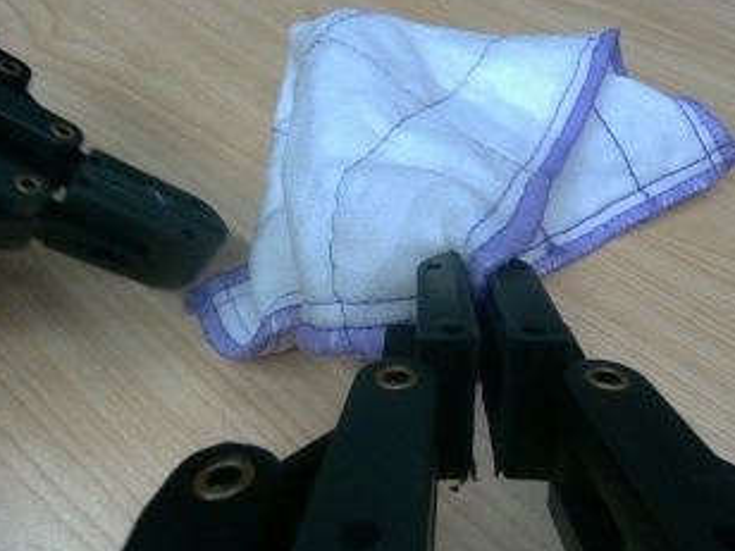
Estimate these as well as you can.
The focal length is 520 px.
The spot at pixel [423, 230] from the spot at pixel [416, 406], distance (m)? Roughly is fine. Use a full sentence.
The spot at pixel [423, 230] and the spot at pixel [416, 406] sit about 0.05 m from each other.
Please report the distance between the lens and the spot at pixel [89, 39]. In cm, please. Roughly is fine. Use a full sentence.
Relative to the camera, the spot at pixel [89, 39] sits at a depth of 28 cm.
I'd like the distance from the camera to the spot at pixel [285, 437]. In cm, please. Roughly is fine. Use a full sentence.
Seen from the camera, the spot at pixel [285, 437] lies at a depth of 15 cm.
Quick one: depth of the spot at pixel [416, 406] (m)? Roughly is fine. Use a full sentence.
Relative to the camera, the spot at pixel [416, 406] sits at a depth of 0.06 m.
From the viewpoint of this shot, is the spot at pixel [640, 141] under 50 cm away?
yes
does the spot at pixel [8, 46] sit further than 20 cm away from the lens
yes
